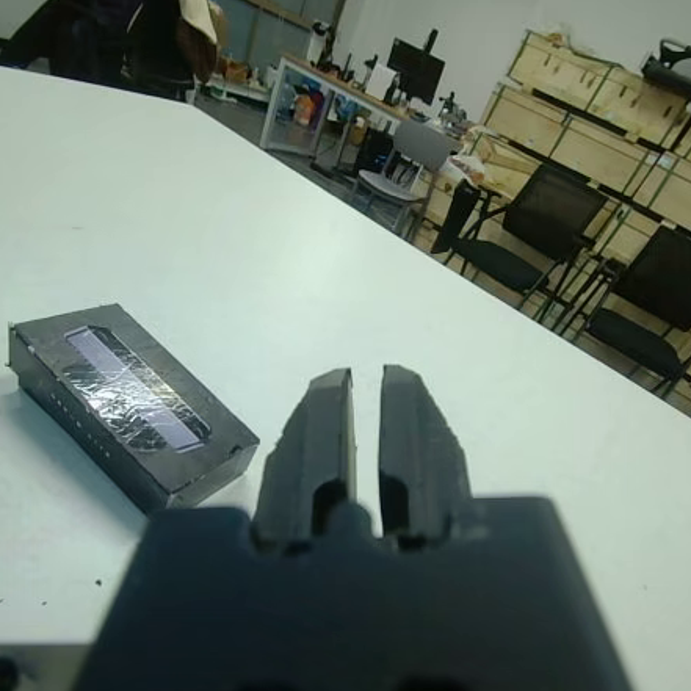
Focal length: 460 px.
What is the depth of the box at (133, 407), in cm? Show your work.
Real size ≈ 12.2 cm
Endpoints: (44, 318), (216, 490)
Apparent size = √((216 - 44)² + (490 - 318)²) = 243 px
Distance = focal length · real size / apparent size = 460 · 12.2 / 243 = 23.1 cm
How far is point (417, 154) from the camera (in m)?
2.686
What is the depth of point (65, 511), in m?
0.192
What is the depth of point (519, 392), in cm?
45.4
